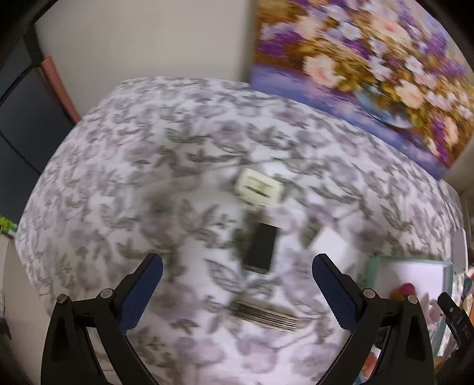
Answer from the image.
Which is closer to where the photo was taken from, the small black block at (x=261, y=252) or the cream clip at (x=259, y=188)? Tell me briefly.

The small black block is closer.

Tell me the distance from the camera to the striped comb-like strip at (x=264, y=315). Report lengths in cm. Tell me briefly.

About 17.4 cm from the camera.

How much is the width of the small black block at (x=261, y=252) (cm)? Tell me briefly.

Close to 2.4 cm.

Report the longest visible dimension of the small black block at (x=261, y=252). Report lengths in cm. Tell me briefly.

It comes to about 5.2 cm.

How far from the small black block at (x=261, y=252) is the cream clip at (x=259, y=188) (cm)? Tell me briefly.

Estimated: 8.5 cm.

